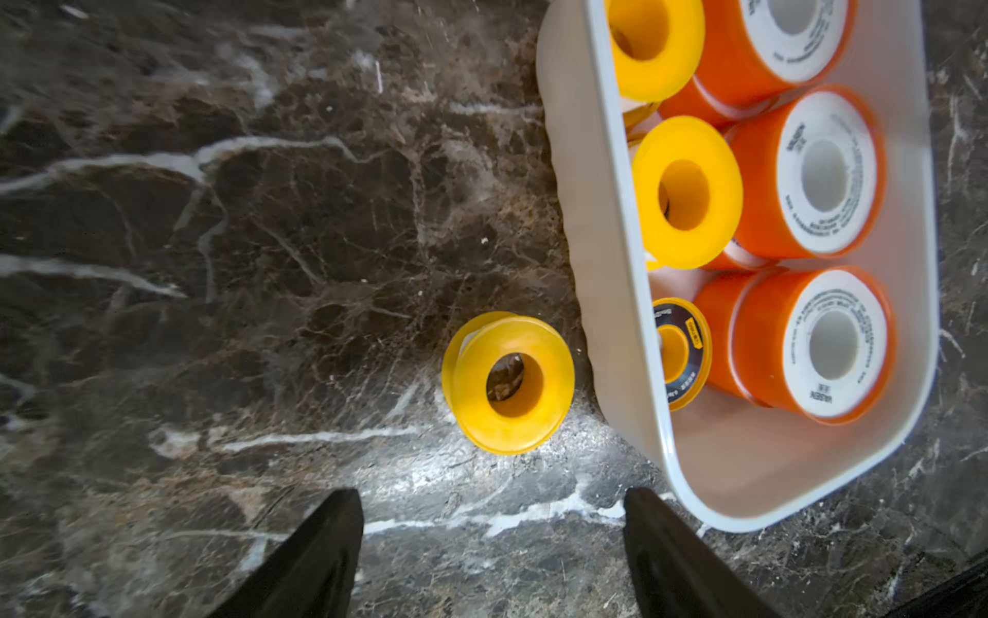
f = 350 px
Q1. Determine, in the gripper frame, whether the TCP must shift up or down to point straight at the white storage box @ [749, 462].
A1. down

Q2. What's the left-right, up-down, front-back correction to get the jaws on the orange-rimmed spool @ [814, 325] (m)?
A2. 0.154 to the right; 0.007 up; 0.080 forward

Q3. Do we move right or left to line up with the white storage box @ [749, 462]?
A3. right

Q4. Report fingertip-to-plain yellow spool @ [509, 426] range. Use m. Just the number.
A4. 0.055

